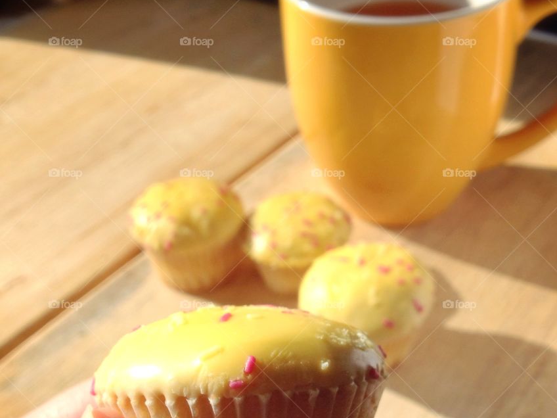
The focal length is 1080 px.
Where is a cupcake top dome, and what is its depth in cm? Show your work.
Pixel: (237, 353)
Edge pixels: (103, 361), (375, 347)
Span in the image = sqrt((375 - 103)^2 + (361 - 347)^2) = 272 px
Actual span ≈ 4.2 cm
Depth = focal length * actual span / span in the image = 1080 * 4.2 / 272 = 16.7 cm
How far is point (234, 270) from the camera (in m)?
0.250
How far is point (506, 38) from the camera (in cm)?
23.9
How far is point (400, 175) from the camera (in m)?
0.250
